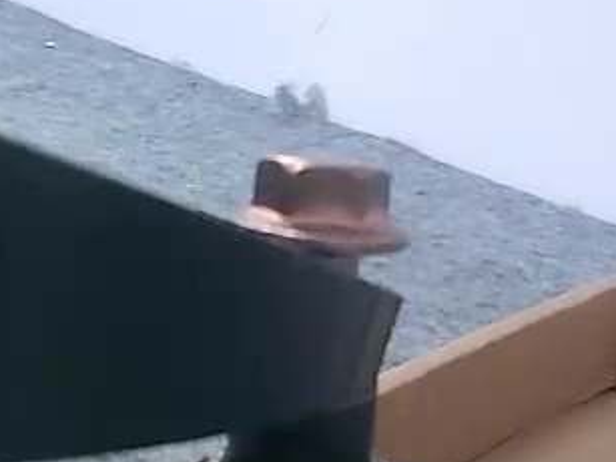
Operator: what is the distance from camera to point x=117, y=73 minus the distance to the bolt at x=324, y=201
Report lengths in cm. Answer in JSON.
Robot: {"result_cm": 46.3}
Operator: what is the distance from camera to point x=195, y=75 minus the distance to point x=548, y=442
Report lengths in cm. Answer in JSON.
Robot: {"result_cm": 32.5}
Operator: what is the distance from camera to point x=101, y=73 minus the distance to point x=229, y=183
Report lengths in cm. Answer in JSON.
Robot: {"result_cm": 13.5}
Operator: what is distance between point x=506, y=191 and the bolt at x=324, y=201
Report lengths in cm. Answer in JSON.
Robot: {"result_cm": 38.4}
